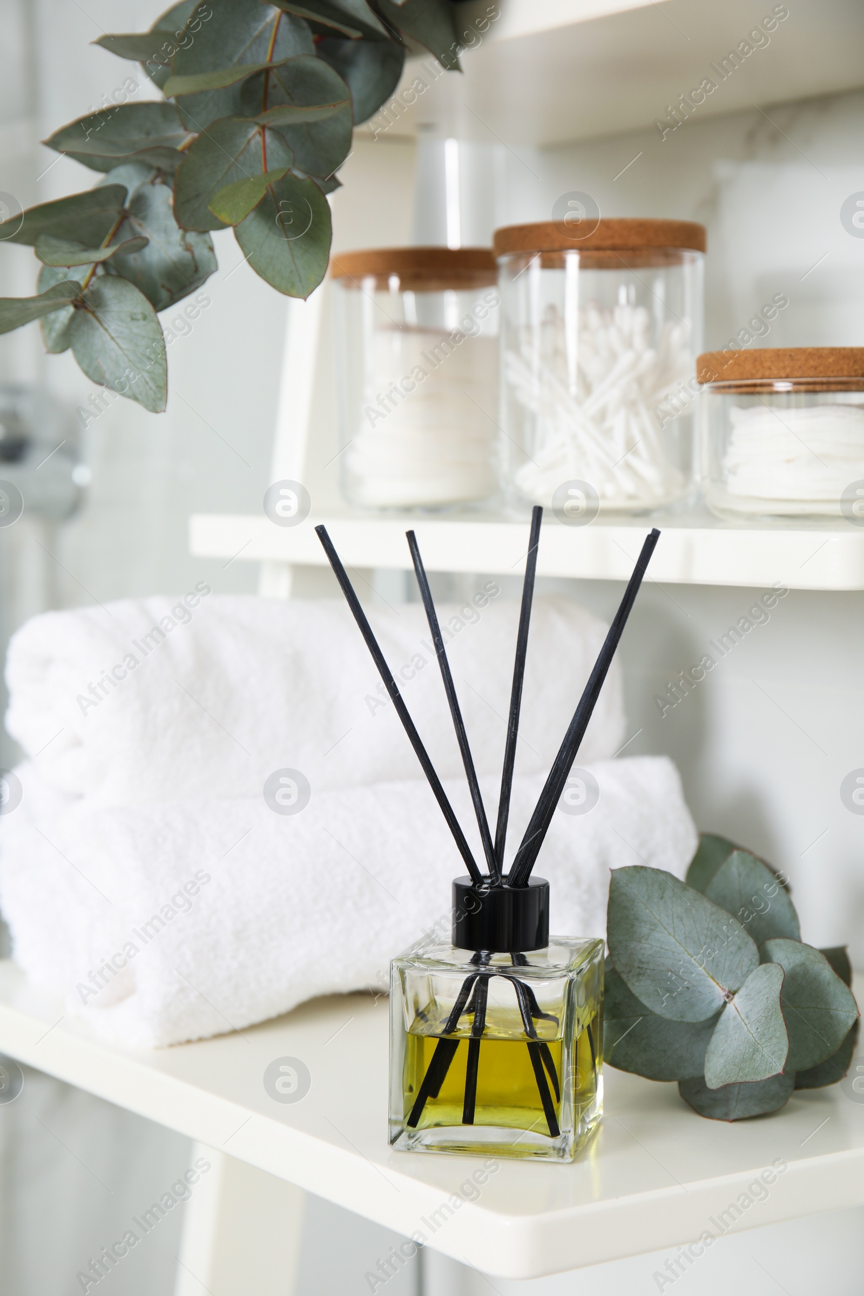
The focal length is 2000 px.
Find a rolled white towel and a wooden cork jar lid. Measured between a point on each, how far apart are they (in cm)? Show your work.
Rolled white towel: at (287, 695), depth ≈ 79.3 cm
Wooden cork jar lid: at (601, 237), depth ≈ 76.1 cm
Offset in the image plane ≈ 21.4 cm
Depth offset = 79.3 - 76.1 = 3.2 cm
Straight-line distance = √(offset in the image plane² + depth offset²) = √(21.4² + 3.2²) = 21.6 cm
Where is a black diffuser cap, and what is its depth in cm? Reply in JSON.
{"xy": [500, 917], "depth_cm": 64.9}
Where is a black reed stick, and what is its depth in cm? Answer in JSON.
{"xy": [515, 691], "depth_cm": 68.6}
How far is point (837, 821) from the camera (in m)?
0.844
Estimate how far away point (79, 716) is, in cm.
75.6
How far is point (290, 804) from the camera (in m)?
0.774
